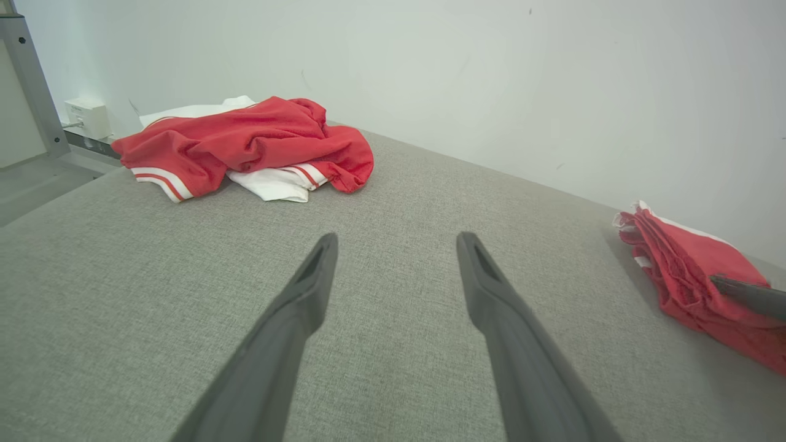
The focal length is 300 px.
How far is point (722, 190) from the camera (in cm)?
59.7
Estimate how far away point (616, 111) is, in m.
0.56
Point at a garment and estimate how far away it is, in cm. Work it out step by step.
Position in the image: (268, 143)
Endpoints: (114, 149), (370, 149)
Apparent size = 370 - 114 = 256 px
Actual size ~ 24.3 cm
Depth = focal length * actual size / apparent size = 300 * 24.3 / 256 = 28.5 cm
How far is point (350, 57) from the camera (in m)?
0.60
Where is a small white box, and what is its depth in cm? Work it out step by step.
Position in the image: (86, 109)
Endpoints: (84, 98), (93, 138)
Apparent size = sqrt((93 - 84)**2 + (138 - 98)**2) = 41 px
Actual size ~ 10.3 cm
Depth = focal length * actual size / apparent size = 300 * 10.3 / 41 = 75.4 cm
